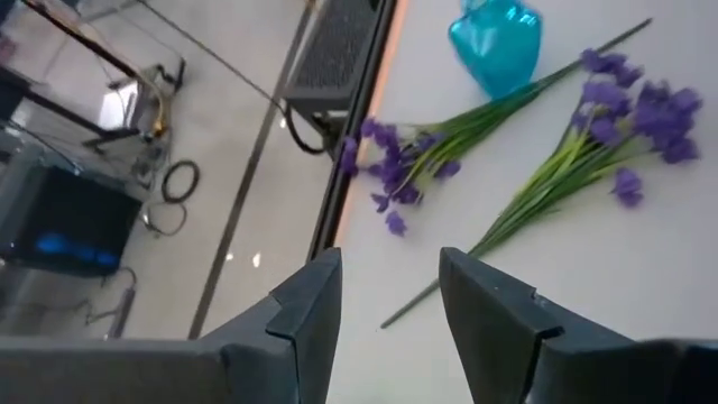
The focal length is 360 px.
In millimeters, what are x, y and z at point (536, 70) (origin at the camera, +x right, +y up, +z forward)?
(198, 154, 409)

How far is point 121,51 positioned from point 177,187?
1.987 metres

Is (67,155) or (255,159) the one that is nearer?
(255,159)

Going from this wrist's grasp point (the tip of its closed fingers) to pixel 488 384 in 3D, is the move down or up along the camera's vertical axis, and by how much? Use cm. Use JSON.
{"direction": "down", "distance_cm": 2.0}

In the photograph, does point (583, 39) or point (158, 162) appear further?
point (158, 162)

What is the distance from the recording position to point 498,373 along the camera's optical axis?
74 mm

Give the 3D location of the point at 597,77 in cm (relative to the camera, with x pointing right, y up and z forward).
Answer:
(24.5, 13.3, 37.4)

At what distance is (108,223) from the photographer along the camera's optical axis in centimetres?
198.5

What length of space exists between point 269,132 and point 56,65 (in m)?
3.004

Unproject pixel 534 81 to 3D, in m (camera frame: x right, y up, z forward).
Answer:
(0.194, 0.140, 0.406)

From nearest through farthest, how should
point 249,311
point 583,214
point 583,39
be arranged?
point 249,311
point 583,214
point 583,39

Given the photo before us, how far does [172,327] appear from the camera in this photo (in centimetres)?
169.0

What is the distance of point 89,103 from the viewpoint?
2768mm

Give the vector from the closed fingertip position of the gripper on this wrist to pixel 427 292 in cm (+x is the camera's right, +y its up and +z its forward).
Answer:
(5.7, -6.9, 26.2)

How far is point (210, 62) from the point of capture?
243.2cm

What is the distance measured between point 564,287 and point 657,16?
0.299 m

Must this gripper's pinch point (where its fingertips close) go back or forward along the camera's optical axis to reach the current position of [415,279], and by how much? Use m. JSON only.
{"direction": "forward", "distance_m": 0.273}

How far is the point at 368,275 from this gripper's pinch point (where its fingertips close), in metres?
0.306

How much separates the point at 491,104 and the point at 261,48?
7.054ft

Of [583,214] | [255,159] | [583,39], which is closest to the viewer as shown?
[583,214]

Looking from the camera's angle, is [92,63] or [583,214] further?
[92,63]

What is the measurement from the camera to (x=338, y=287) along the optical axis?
0.091 m

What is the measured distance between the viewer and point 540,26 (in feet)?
1.116

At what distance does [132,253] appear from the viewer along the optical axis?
2034mm

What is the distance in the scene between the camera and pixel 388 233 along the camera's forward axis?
41.9 centimetres

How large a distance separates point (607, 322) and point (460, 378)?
0.431 feet

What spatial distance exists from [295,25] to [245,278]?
1.515 metres
